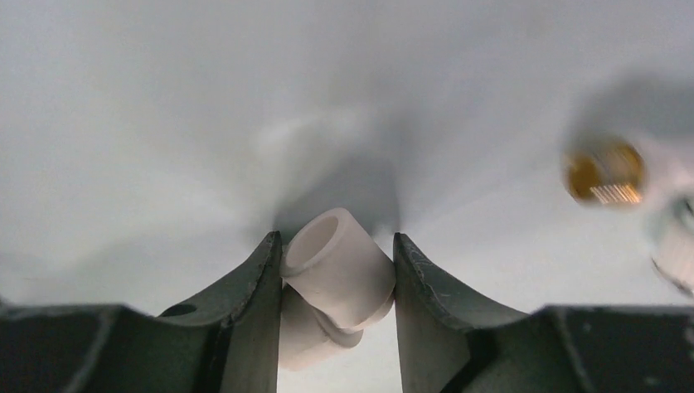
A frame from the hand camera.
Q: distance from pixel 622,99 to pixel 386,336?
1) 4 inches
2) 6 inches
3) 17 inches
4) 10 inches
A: 2
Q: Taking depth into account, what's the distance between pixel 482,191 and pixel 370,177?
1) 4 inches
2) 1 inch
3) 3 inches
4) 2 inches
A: 4
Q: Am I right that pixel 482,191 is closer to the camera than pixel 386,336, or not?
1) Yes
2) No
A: 1
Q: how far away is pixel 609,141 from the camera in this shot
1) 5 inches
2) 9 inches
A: 1
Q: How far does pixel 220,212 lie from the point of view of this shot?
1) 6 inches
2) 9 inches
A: 1
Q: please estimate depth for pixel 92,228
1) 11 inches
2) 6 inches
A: 2
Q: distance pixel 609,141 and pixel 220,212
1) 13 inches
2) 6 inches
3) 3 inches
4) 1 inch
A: 2
